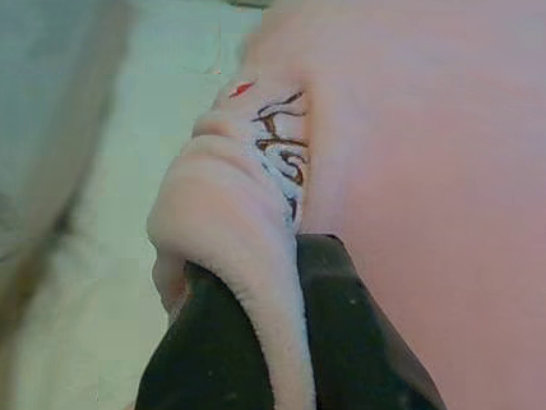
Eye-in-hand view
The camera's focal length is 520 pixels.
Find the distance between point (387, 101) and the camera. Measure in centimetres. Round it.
About 13 centimetres.
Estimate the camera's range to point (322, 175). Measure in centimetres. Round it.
About 11 centimetres.
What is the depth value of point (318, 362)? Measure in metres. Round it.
About 0.06 metres.
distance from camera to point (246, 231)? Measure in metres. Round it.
About 0.07 metres.
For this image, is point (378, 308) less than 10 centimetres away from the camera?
Yes.
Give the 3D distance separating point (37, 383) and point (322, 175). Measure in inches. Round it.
About 13 inches.
